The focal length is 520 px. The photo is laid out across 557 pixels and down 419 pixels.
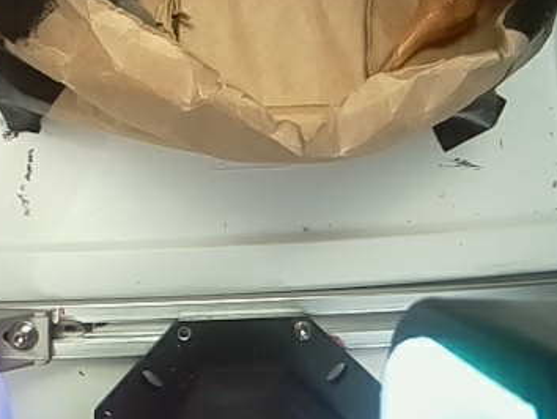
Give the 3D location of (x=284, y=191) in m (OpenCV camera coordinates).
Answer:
(0.004, -0.010, 0.289)

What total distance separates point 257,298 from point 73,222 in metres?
0.11

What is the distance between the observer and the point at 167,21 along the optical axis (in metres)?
0.26

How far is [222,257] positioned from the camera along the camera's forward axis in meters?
0.28

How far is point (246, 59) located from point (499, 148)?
0.494 ft

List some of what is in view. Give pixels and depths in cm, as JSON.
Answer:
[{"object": "smooth white plastic lid", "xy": [250, 229], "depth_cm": 28.7}]

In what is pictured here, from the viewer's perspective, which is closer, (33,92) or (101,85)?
(101,85)

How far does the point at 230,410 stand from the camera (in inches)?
8.75

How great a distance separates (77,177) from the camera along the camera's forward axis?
0.883 ft

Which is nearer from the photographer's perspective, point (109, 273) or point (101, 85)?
point (101, 85)

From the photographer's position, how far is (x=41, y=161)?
26.5 cm

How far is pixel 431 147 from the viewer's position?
0.30 meters

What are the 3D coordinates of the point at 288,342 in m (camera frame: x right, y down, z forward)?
(0.006, 0.069, 0.279)

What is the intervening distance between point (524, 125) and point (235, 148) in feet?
0.69

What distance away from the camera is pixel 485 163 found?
0.31 m

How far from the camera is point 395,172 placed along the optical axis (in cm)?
30.0

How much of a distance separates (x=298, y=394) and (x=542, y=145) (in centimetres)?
19.6

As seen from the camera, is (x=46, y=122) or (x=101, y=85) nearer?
(x=101, y=85)
